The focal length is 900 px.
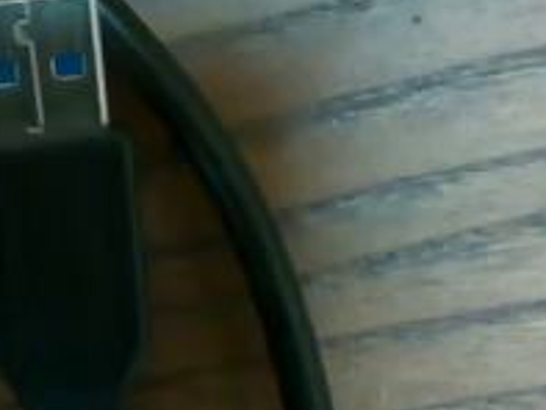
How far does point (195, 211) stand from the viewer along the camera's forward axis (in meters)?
0.09

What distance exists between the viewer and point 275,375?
0.10 meters

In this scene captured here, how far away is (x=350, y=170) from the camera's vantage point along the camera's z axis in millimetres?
96

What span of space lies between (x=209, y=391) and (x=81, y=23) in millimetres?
41

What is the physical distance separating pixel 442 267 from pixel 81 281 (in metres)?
0.04

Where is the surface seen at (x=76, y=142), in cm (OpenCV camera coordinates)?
(-1.8, -0.6, 8.0)

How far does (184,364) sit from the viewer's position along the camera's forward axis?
9.6cm

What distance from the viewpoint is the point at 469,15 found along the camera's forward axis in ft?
0.32

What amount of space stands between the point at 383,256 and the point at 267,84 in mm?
21

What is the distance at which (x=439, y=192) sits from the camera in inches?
3.87

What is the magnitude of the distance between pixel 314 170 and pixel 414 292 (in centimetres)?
1.6

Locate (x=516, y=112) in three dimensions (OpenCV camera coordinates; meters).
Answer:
(0.023, -0.009, 0.098)

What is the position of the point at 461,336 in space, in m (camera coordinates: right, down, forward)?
(0.019, 0.014, 0.100)

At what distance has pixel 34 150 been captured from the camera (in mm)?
79

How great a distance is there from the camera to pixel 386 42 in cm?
9.5

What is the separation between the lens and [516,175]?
99 millimetres

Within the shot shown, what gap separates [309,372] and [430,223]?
2.0 cm

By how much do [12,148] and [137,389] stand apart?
3.1 centimetres
